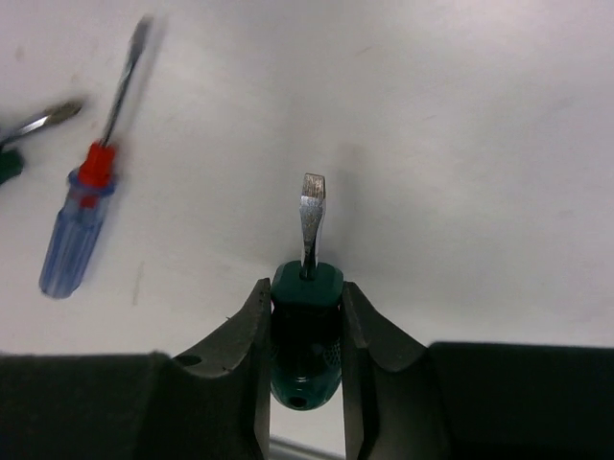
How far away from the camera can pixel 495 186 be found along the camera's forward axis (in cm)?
13.8

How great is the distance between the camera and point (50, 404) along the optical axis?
31 mm

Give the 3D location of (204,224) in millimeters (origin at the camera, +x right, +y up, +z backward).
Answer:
(-44, 3, -156)

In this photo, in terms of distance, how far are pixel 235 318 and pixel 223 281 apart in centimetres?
7.1

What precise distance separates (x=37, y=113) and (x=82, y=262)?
2.47 inches

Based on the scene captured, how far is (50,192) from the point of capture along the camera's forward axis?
153mm

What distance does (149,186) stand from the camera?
0.149m

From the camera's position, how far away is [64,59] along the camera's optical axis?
0.125 meters

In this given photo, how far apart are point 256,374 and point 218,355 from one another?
0.010 metres

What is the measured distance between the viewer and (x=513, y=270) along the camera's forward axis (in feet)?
0.516

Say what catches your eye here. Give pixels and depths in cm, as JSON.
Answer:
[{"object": "dark green screwdriver", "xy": [307, 335], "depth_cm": 12.6}]

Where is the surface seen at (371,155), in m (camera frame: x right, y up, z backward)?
(0.022, 0.028, -0.136)

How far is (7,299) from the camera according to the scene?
0.622 feet

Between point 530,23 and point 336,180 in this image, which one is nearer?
point 530,23

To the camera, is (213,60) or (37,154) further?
(37,154)

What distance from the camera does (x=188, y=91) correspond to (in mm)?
128

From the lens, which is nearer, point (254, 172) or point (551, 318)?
point (254, 172)

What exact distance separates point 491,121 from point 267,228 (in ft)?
0.300
